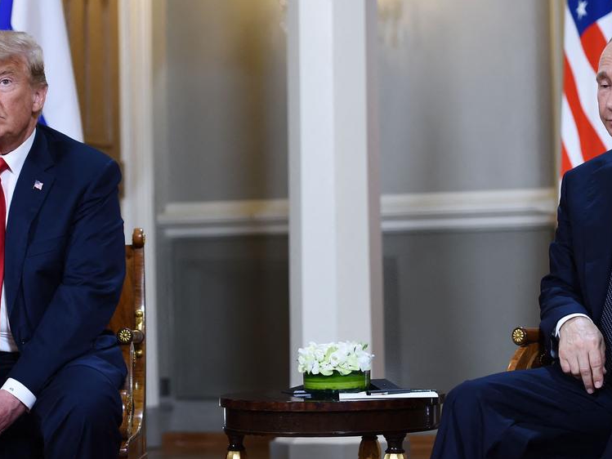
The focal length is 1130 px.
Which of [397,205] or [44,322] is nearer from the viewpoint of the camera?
[44,322]

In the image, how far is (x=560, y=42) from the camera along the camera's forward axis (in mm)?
5397

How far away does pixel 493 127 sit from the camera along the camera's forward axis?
556 cm

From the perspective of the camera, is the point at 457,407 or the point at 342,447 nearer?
the point at 457,407

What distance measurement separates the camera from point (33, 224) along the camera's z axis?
271 cm

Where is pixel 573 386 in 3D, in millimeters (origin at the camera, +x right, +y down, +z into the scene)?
(592, 349, 2511)

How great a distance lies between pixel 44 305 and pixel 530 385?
3.74 ft

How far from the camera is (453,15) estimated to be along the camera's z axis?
5614 millimetres

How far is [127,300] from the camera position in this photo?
10.3ft

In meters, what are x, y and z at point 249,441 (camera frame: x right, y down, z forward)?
(-0.31, 1.15, 6.13)

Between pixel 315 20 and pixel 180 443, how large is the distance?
105 inches

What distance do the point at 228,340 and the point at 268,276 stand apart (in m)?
0.41

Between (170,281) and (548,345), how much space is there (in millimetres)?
3783

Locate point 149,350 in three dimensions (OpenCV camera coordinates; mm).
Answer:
(-836, 647, 6042)

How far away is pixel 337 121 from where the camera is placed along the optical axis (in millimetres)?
4448

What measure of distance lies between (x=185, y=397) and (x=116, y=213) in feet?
11.4

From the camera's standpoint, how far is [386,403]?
8.86ft

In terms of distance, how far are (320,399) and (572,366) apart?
2.00 feet

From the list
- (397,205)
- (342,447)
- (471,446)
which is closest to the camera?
(471,446)

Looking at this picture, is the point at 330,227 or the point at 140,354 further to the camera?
the point at 330,227

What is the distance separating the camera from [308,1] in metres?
4.49

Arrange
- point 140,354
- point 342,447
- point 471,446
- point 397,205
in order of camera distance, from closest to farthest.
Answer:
1. point 471,446
2. point 140,354
3. point 342,447
4. point 397,205

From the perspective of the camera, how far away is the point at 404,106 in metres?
5.68
